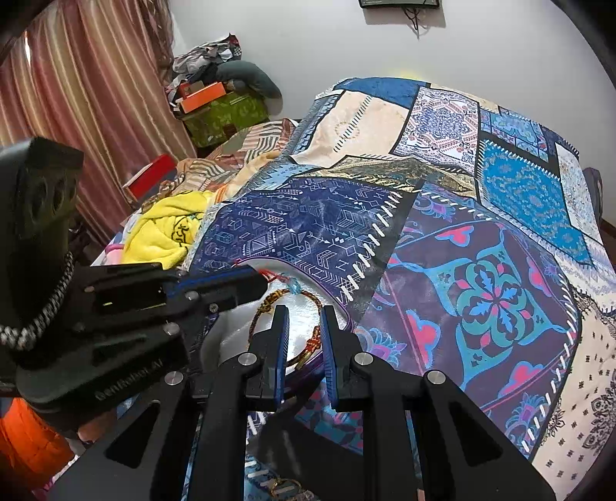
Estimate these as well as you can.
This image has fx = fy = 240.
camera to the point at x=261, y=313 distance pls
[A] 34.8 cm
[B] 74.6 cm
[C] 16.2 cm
[C] 16.2 cm
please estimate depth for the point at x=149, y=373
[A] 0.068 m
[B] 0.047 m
[A] 0.068 m
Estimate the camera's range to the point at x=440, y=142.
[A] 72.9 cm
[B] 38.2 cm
[B] 38.2 cm
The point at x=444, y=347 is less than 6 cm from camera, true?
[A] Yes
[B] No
[B] No
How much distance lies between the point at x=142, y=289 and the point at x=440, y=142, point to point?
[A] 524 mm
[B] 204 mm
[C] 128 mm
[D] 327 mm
[A] 524 mm
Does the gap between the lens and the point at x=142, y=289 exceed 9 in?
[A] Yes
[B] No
[B] No
